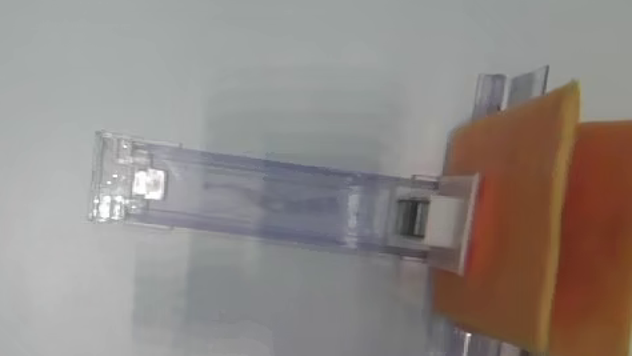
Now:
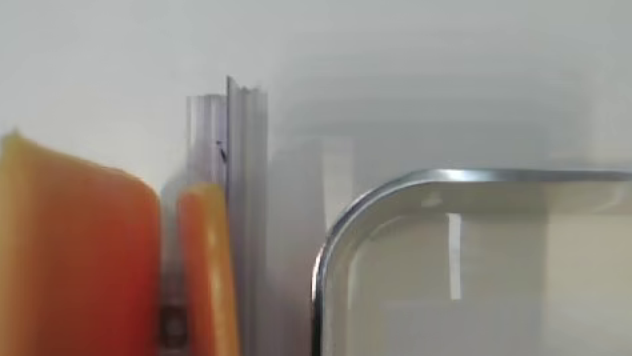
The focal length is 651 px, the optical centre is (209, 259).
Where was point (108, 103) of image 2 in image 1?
[431, 70]
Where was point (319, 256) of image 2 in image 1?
hidden
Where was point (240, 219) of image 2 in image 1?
hidden
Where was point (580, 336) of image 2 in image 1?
out of view
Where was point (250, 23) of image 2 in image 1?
[530, 33]
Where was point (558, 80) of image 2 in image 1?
out of view
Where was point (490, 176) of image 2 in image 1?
out of view
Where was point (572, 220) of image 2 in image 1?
out of view
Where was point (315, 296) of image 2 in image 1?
hidden
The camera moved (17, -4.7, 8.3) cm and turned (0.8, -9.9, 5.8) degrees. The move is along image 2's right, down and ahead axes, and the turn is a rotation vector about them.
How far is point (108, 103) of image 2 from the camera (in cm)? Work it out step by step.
In image 1: (431, 70)
Lens distortion: small
Without the rotation = (431, 70) rotated by (-0.8, 9.9, -5.8) degrees = (542, 37)
Shift in x = 542 - 108 = 434 px
Pixels from centre = 542 - 209 = 333 px
Depth = (focal length · move right - pixels from centre · move ahead) / shift = (651 · 17 - 333 · 8.3) / 434 = (11067 - 2763.9) / 434 = 8303.1 / 434 = 19.1 cm
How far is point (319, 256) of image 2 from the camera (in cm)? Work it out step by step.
In image 1: hidden, so can't triangulate
Depth ≈ 18.8 cm
